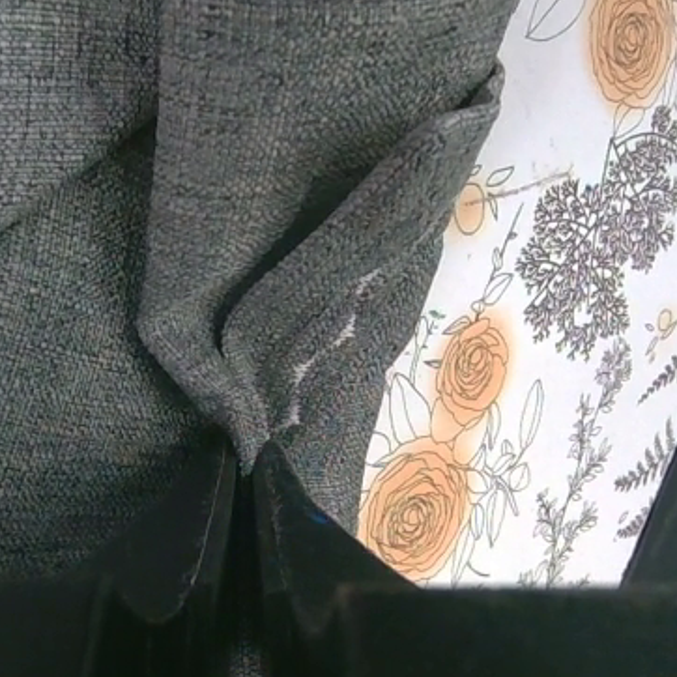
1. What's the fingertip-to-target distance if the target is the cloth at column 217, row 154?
approx 2.5in
